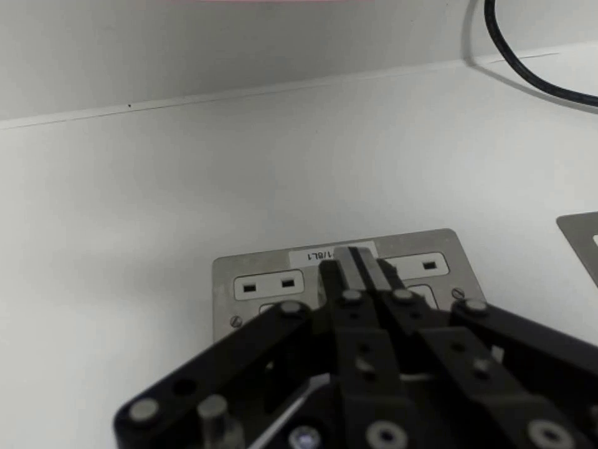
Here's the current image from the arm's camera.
Query: How far off is the surface at 365,322 from whoever took this picture? [inches] Answer in JSON.
Result: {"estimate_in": 4.4}
Query: How far from the surface at 484,353 is the surface at 546,181? [inches] Answer in JSON.
Result: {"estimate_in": 8.9}
Query: is the surface at 299,132 more distant from the lens than the surface at 484,353
Answer in JSON.
Result: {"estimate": true}
Query: Compute the depth of the surface at 263,247 in camera coordinates. [inches] Answer in JSON.
Result: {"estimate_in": 10.2}
Query: The surface at 546,181 — depth? [inches] Answer in JSON.
Result: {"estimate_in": 11.1}
Query: Calculate the distance from the surface at 299,132 to the surface at 449,142. [inches] Answer in JSON.
Result: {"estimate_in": 4.2}
Query: What is the depth value of the surface at 405,232? [inches] Answer in JSON.
Result: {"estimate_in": 10.3}
